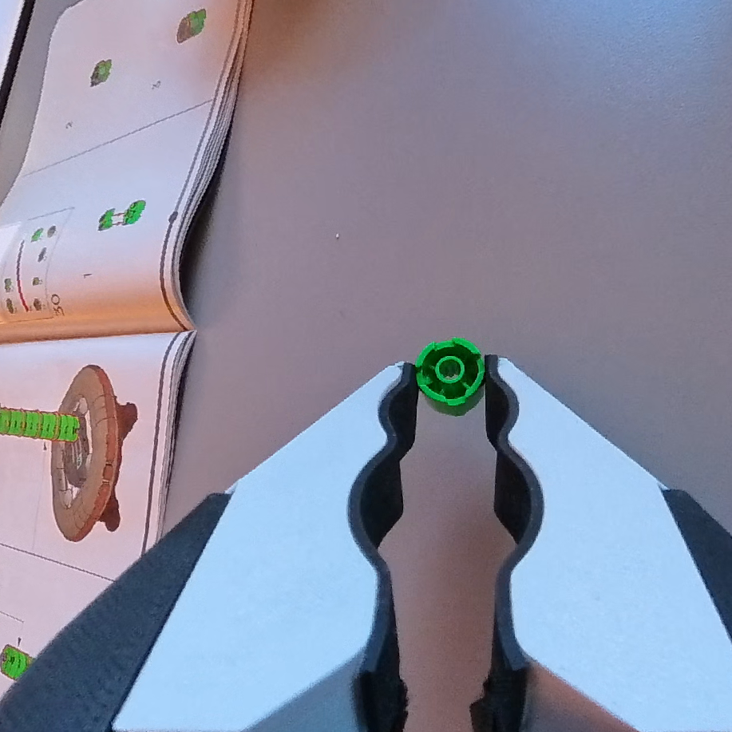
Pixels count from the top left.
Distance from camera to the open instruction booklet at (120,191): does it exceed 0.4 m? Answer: No.
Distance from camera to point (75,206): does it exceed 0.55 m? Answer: No.
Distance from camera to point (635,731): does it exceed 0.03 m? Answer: Yes.
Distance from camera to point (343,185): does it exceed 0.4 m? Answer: No.
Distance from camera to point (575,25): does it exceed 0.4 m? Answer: No.
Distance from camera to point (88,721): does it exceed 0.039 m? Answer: Yes.
